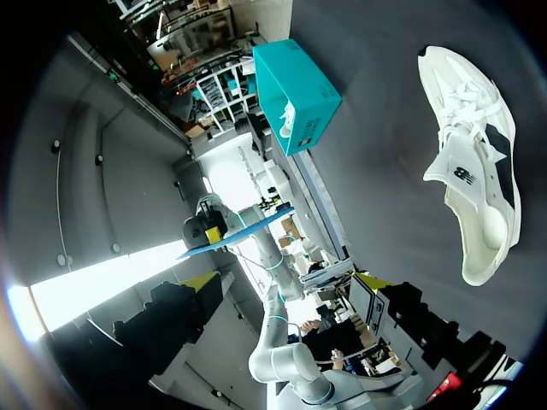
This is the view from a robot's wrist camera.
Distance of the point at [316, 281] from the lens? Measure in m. 2.131
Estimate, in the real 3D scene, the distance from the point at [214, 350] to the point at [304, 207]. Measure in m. 3.409
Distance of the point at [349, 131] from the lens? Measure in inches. 17.6
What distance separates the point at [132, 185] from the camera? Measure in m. 2.500
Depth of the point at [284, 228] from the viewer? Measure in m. 4.715
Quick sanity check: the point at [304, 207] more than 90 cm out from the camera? yes
